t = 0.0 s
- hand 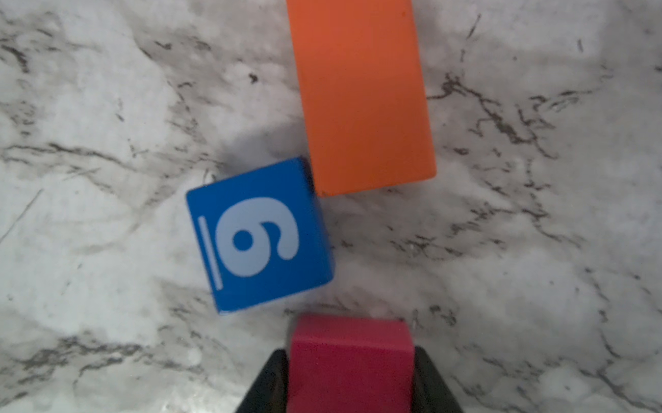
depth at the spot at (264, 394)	8 cm
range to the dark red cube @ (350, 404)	9 cm
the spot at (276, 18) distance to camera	9 cm
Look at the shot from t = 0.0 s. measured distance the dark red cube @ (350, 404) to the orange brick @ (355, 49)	8 cm
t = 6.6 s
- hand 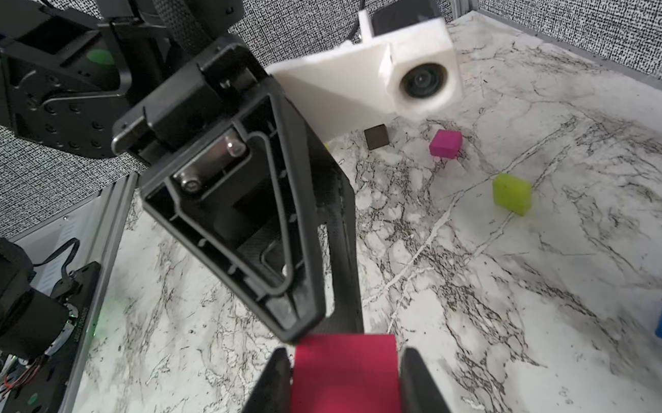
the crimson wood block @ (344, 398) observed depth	10 cm
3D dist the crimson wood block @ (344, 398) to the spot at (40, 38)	25 cm
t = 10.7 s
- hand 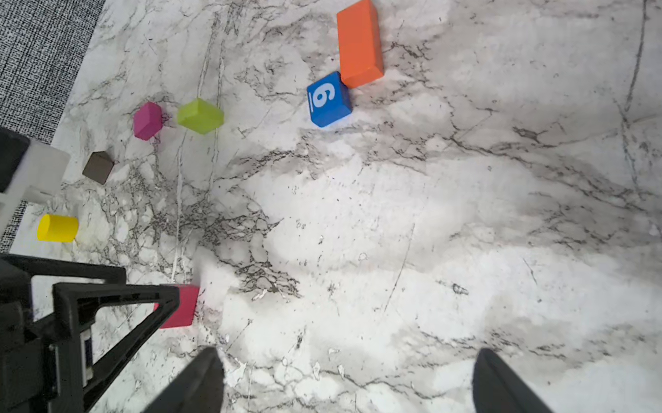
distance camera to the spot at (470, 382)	19 cm
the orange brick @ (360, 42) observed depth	25 cm
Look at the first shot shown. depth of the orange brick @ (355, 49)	8 cm
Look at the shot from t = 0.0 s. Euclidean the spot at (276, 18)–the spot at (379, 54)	3 cm
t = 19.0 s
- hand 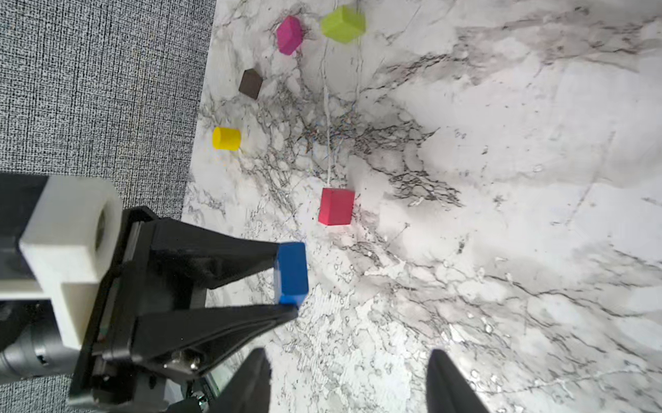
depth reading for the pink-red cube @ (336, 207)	31 cm
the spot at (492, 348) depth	23 cm
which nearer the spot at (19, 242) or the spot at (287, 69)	The spot at (19, 242)
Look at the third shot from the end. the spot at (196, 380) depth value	35 cm
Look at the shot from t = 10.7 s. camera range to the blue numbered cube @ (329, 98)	25 cm
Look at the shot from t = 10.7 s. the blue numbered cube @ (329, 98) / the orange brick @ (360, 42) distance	5 cm
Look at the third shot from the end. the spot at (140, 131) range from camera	13 cm
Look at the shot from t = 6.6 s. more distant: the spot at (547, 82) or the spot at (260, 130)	The spot at (547, 82)
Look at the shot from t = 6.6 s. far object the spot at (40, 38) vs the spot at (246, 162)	The spot at (40, 38)
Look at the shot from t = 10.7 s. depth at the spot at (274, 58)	32 cm
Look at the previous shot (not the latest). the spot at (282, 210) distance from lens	28 cm
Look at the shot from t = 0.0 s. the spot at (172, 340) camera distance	11 cm
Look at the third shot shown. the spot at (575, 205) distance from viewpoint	17 cm
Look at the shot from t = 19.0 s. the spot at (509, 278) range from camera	22 cm
